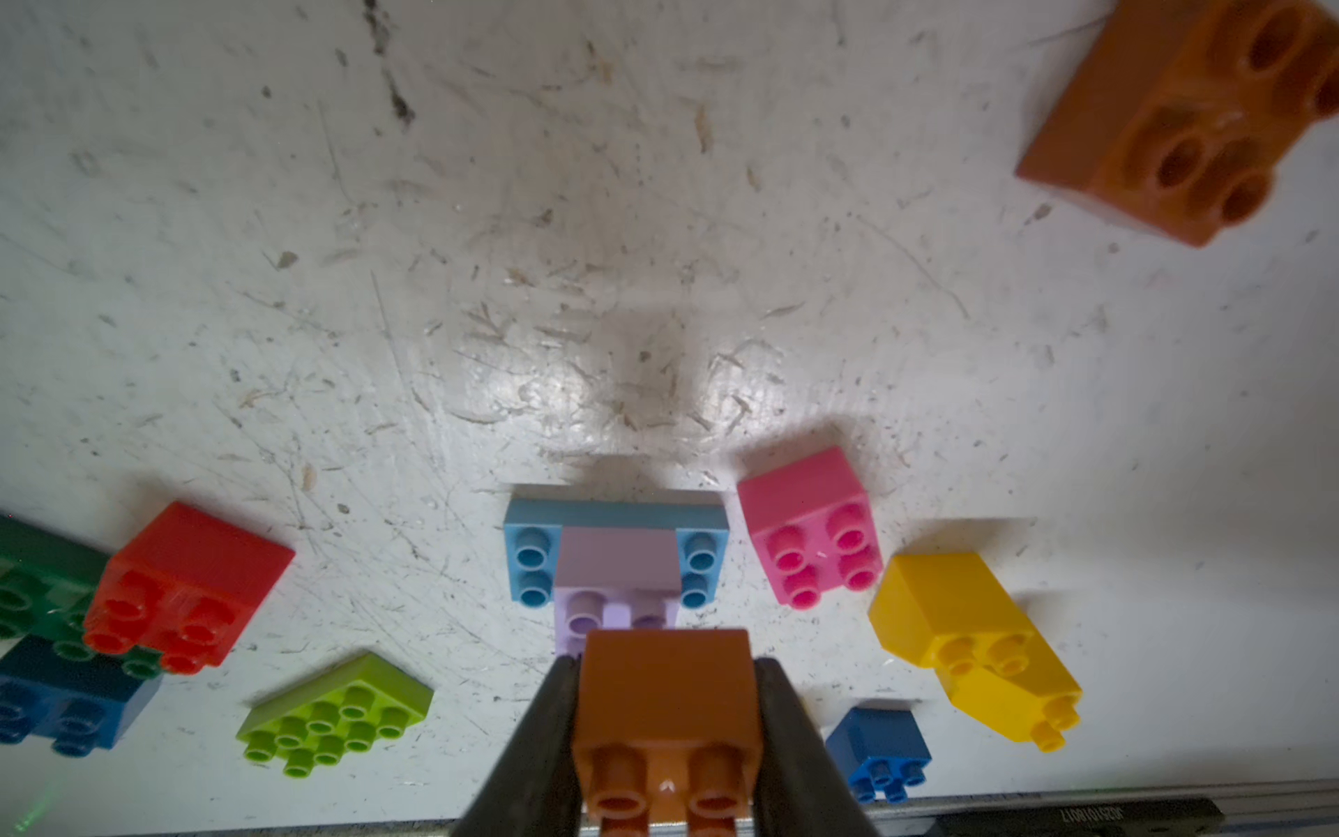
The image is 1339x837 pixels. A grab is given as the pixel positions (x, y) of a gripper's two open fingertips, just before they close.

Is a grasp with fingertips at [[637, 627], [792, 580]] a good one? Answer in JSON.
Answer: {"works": false, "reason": "slips"}

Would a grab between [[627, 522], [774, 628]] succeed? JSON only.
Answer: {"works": false, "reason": "misses"}

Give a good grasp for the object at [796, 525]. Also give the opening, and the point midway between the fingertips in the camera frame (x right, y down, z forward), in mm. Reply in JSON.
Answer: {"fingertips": [[717, 547], [896, 486]], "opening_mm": 54, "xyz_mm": [40, 27, 135]}

